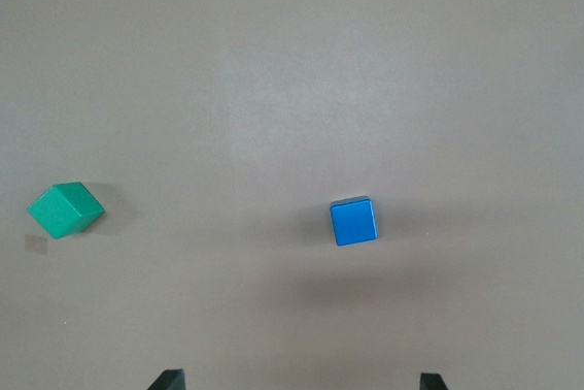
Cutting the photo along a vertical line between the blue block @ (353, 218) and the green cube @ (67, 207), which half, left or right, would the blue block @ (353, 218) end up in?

right

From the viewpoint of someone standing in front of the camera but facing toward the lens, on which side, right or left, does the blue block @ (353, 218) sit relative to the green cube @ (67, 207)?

left

